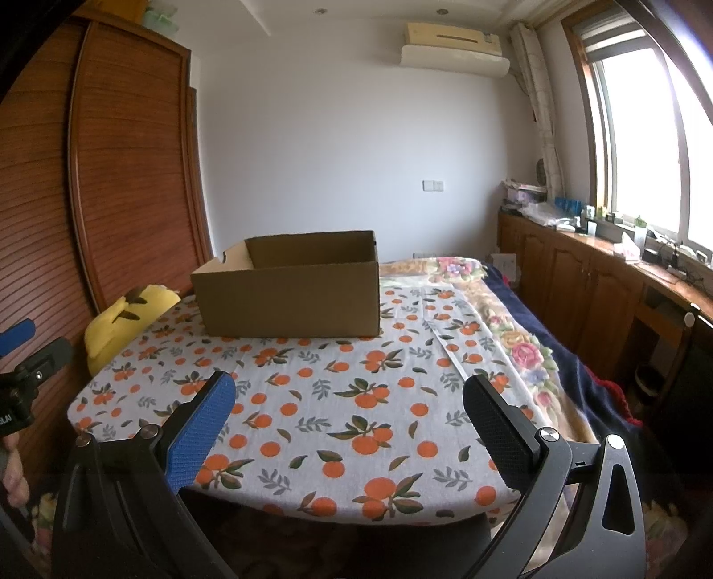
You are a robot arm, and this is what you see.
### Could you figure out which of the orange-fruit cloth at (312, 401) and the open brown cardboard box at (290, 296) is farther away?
open brown cardboard box

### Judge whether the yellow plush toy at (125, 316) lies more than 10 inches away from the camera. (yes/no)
Yes

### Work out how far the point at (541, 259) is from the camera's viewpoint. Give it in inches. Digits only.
58.1

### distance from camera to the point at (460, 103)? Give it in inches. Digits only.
66.4

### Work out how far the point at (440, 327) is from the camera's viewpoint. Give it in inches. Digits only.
17.3

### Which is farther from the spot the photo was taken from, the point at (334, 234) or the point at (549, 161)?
point at (549, 161)

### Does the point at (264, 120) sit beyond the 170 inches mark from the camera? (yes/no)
No

